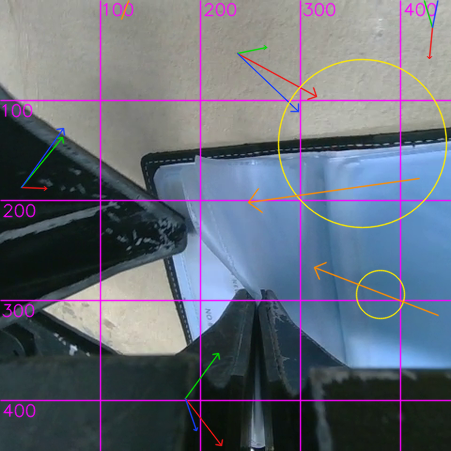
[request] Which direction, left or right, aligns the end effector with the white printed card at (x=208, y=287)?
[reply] left
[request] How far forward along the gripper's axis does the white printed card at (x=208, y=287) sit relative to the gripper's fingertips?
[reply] 21mm
